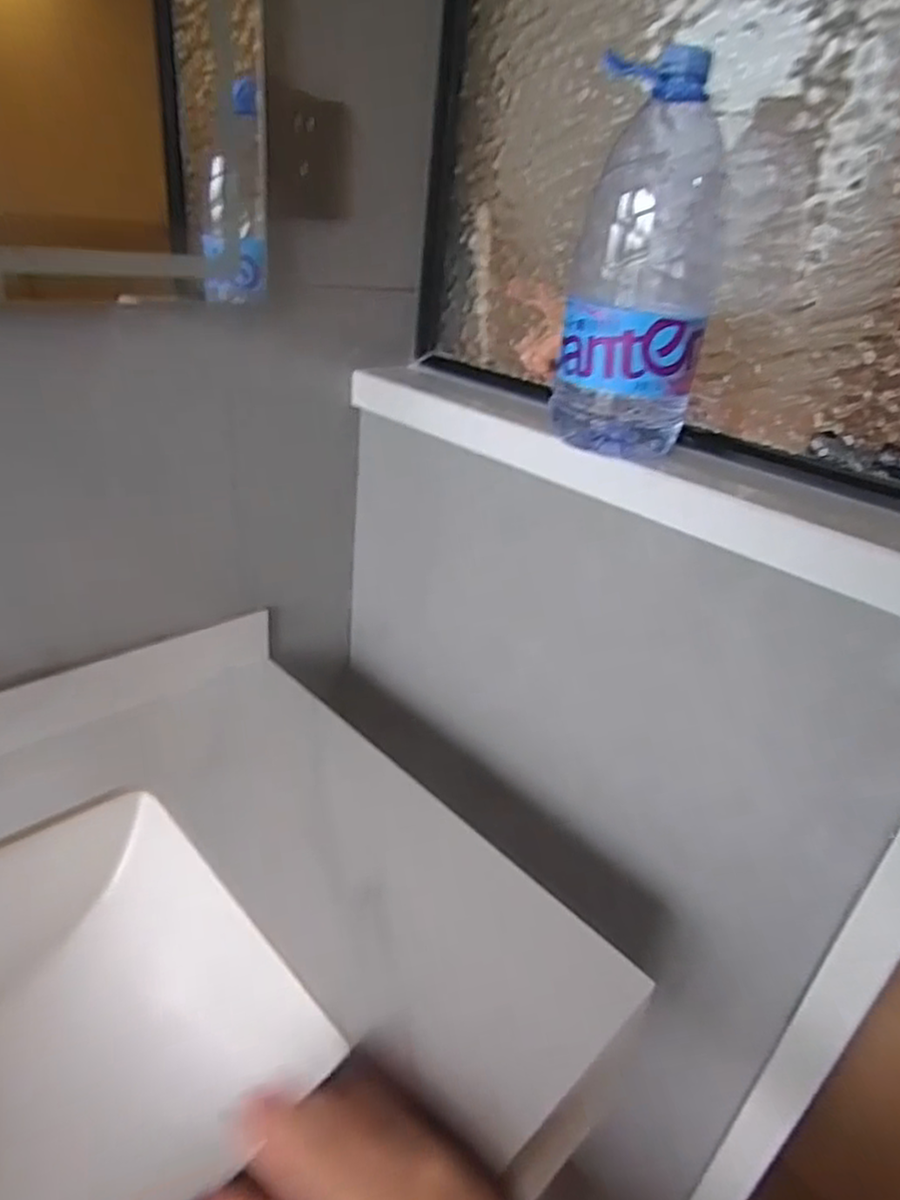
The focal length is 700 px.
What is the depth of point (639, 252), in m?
0.445
